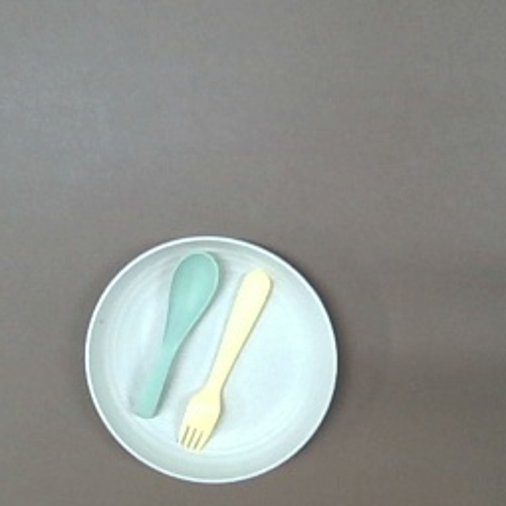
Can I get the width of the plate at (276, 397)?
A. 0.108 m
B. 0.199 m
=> B
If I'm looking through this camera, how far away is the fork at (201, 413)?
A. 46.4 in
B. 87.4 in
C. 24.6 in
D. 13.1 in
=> C
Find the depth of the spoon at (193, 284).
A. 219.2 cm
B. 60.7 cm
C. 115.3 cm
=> B
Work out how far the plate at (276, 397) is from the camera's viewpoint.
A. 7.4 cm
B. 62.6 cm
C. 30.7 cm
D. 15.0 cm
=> B
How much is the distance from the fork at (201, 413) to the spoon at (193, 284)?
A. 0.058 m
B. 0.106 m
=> B
